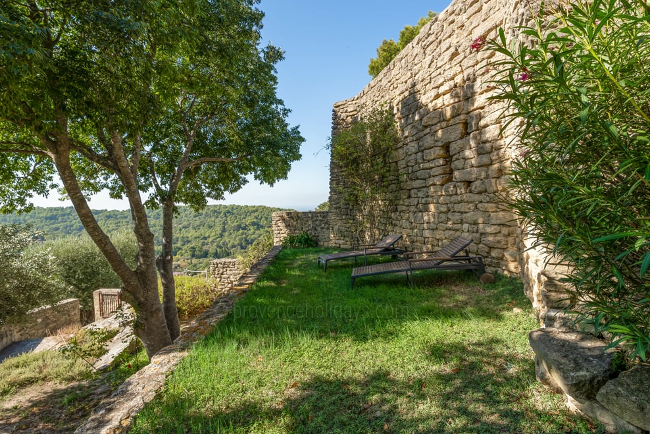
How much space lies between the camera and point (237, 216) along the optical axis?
4025cm

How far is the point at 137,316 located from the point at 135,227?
5.13ft

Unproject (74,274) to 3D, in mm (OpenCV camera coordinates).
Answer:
(-13641, 3124, 15475)

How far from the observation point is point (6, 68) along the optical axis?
8.16 feet

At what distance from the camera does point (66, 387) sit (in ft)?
18.8

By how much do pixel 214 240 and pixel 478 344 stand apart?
3836 cm

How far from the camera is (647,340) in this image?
1.21 m

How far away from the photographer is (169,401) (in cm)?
220

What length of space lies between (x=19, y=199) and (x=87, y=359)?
4.09 meters

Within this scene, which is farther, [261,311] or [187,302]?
[187,302]

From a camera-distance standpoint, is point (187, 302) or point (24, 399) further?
point (187, 302)

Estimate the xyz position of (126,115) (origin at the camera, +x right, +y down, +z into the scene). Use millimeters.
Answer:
(-2519, -1290, 3577)

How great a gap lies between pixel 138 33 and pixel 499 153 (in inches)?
189

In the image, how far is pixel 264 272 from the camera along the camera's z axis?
6.69 metres

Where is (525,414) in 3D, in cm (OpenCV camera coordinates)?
(120, 118, 178)

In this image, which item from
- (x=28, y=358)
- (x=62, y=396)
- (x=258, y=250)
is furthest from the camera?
(x=258, y=250)

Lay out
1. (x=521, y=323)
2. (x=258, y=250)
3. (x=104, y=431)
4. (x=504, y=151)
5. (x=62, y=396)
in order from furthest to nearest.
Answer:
(x=258, y=250) > (x=62, y=396) > (x=504, y=151) > (x=521, y=323) > (x=104, y=431)

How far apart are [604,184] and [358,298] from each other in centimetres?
317

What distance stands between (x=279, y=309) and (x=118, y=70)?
3.55 metres

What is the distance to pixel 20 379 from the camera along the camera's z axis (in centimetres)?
625

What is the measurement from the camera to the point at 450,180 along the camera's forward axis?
532 cm

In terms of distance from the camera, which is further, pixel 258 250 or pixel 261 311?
pixel 258 250

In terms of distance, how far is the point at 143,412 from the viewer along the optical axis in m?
2.08
